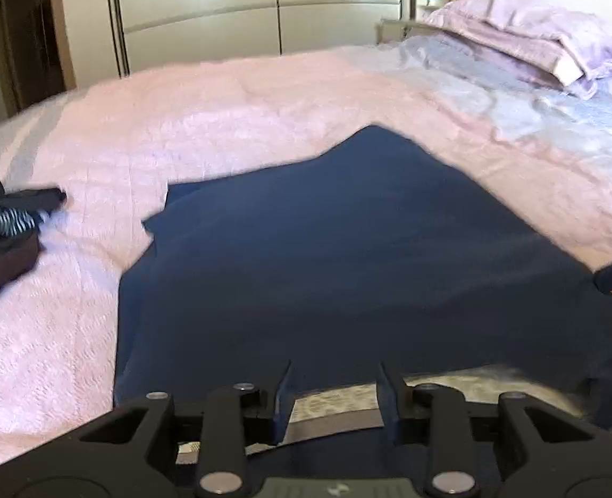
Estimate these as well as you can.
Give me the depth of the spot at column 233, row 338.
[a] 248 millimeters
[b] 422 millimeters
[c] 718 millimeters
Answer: [a]
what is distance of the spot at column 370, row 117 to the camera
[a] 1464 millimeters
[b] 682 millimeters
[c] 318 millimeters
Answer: [b]
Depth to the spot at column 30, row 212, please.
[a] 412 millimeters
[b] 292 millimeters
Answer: [a]
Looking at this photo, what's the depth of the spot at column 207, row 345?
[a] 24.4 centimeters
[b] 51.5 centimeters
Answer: [a]
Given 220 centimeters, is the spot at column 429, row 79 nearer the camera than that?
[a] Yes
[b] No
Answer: [a]
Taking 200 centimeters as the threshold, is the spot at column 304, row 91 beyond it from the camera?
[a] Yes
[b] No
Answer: [b]
